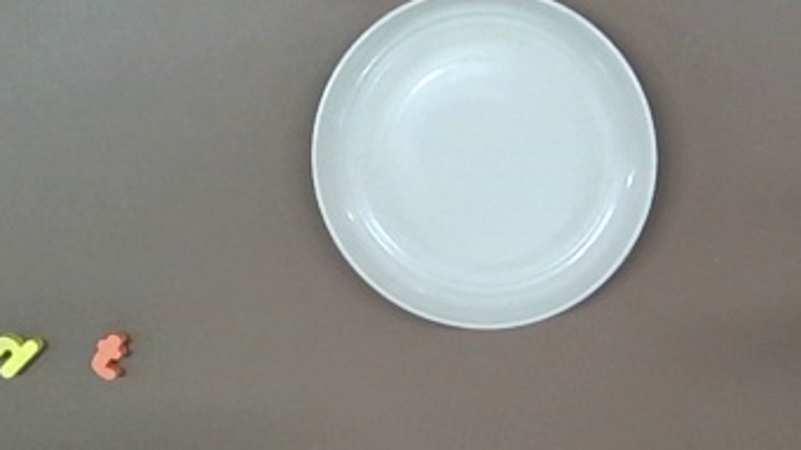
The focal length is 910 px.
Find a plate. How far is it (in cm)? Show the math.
Position in the image: (485, 130)
Opposite edges: (312, 157), (654, 157)
Span in the image = 654 - 312 = 342 px
Actual span ~ 19.7 cm
Distance = focal length * actual span / span in the image = 910 * 19.7 / 342 = 52.4 cm
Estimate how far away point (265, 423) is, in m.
0.589
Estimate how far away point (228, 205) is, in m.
0.555
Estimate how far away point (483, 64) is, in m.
0.526
